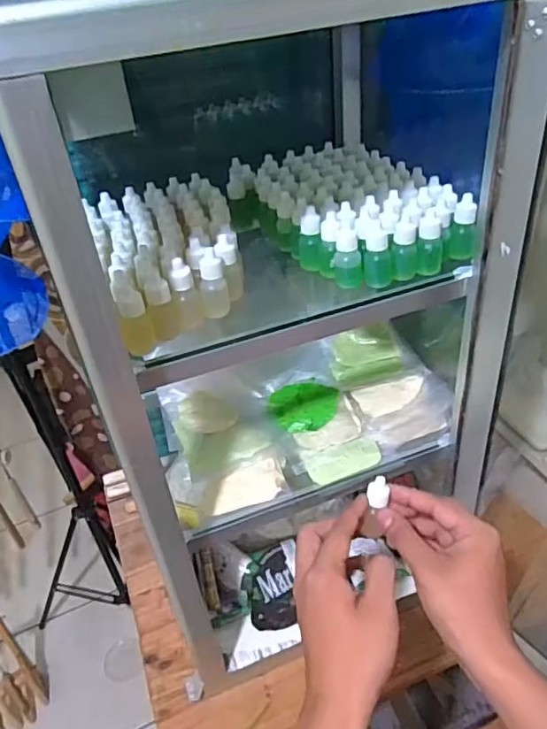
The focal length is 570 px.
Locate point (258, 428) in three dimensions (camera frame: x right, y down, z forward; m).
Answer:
(-0.017, 0.070, 0.618)

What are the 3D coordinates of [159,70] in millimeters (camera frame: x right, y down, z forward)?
(-182, -470, 911)

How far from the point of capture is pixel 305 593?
0.411 metres

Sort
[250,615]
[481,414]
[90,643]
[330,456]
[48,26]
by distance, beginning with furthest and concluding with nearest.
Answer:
[90,643], [250,615], [330,456], [481,414], [48,26]

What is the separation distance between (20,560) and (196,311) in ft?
4.992

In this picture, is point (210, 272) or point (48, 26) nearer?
point (48, 26)

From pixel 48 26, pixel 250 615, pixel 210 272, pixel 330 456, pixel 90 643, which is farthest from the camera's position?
pixel 90 643

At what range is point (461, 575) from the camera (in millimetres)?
407

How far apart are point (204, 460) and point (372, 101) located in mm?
432

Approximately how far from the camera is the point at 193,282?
45.3 centimetres

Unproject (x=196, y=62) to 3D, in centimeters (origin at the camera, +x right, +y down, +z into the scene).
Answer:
(-12.1, -47.1, 88.8)

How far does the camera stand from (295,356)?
2.232ft

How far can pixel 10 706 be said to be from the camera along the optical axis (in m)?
1.382

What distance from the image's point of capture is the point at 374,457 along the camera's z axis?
606mm

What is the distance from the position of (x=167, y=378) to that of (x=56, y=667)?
4.648 ft

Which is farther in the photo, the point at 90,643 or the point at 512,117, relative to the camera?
the point at 90,643

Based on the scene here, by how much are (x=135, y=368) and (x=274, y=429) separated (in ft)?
0.737

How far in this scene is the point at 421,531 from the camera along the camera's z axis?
0.488 meters

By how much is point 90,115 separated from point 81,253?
28.8cm

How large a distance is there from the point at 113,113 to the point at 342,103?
244mm

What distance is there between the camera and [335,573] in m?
0.408

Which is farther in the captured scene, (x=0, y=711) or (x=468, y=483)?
(x=0, y=711)

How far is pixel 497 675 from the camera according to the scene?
0.381m
